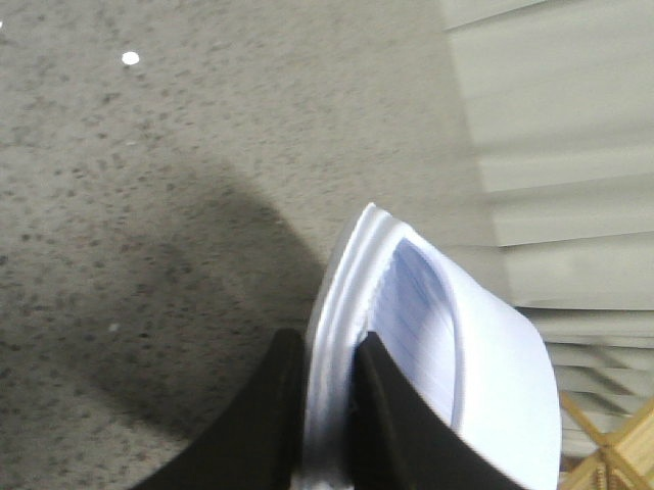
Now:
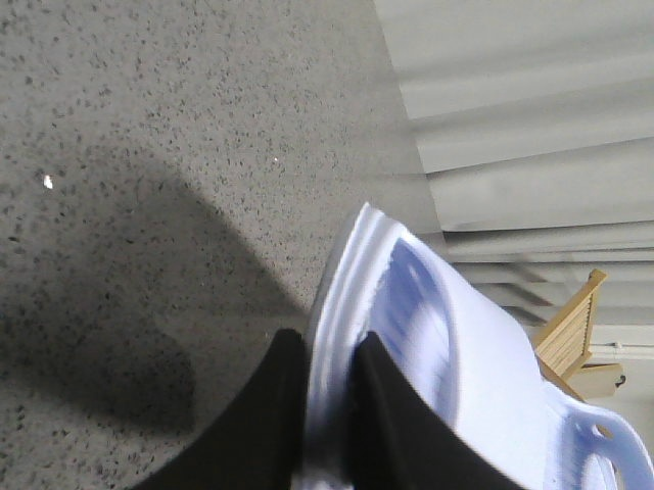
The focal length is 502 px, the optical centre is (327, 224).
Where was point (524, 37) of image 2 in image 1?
[613, 118]
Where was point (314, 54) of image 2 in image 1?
[404, 134]
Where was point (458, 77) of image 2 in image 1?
[540, 153]
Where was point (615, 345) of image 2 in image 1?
out of view
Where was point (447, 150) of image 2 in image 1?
[525, 224]
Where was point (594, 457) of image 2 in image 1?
out of view
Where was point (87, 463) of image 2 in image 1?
out of view
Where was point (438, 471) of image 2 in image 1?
on the gripper
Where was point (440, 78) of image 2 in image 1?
[522, 154]
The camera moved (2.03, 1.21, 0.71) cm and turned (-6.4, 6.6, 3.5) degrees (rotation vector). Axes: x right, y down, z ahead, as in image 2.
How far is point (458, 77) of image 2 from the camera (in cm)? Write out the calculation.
In image 1: (540, 153)
Lens distortion: small
Corrected for the turn = (540, 153) rotated by (6.4, -6.6, -3.5) degrees = (472, 88)
Disparity in x = 472 - 458 = 14 px
Pixels from centre = 472 - 327 = 145 px
Depth = (focal length · move right - pixels from centre · move ahead) / disparity = (502 · 2.03 - 145 · 0.71) / 14 = (1019.06 - 102.95) / 14 = 916.11 / 14 = 65.4 cm
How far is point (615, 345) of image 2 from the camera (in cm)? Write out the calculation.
In image 1: out of view, so can't triangulate
Depth by eye ≈ 136.1 cm
